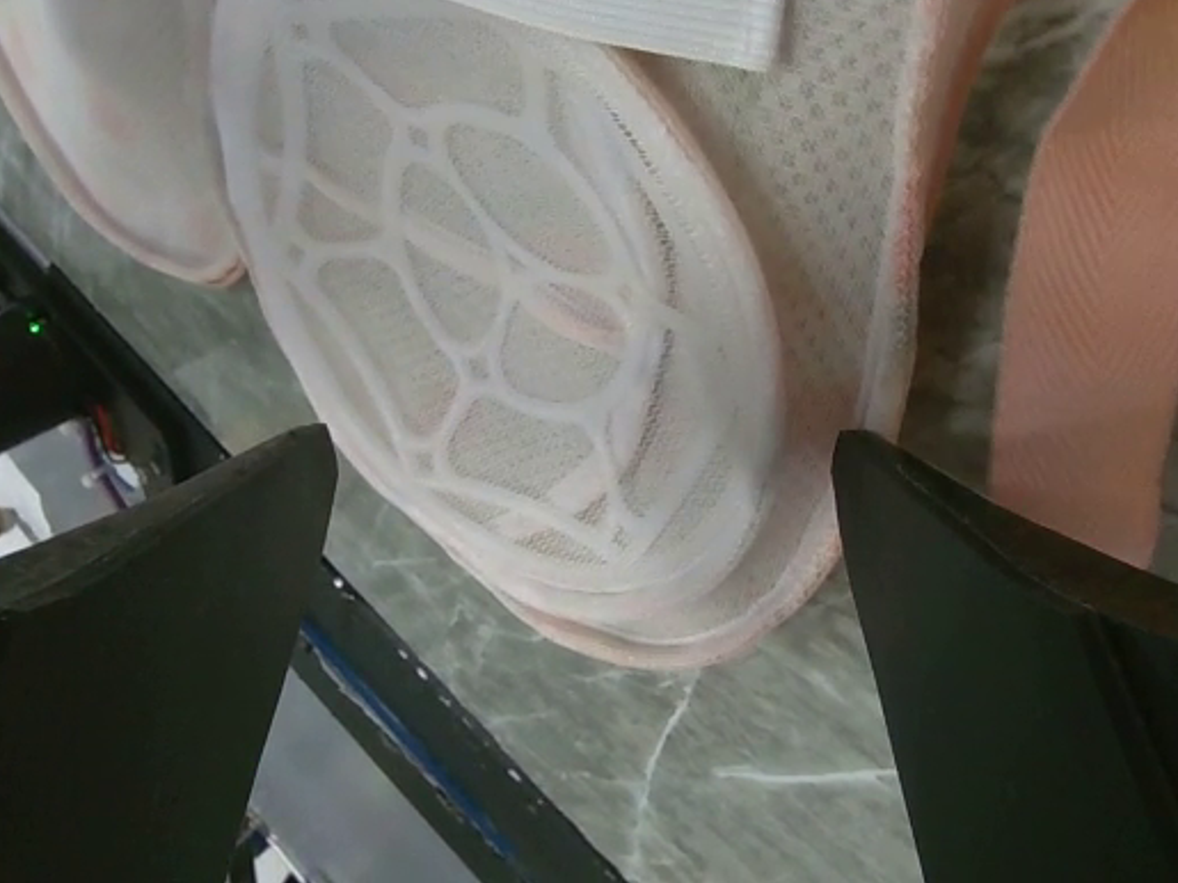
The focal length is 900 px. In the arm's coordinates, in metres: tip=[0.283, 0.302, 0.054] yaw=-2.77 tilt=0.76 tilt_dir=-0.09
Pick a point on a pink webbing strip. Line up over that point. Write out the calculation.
Pink webbing strip: pixel (1092, 364)
Where the gripper would land: (681, 373)
Gap right in the image ≈ 0.064 m
Gap up in the image ≈ 0.030 m
Image right, in the arm's axes = (cos(yaw), sin(yaw)) = (cos(-2.77), sin(-2.77)) = (-0.932, -0.363)
Image up, in the arm's axes = (-sin(yaw), cos(yaw)) = (0.363, -0.932)
Move = gap right * image right + gap up * image up = 0.064 * (-0.932, -0.363) + 0.030 * (0.363, -0.932) = (-0.049, -0.051) m
Target = tip + move = (0.283, 0.302) + (-0.049, -0.051) = (0.234, 0.251) m
Distance to move = sqrt((-0.049)^2 + (-0.051)^2) = 0.071 m
Lined up already (within 0.02 m)? 0.071 >= 0.02, so no
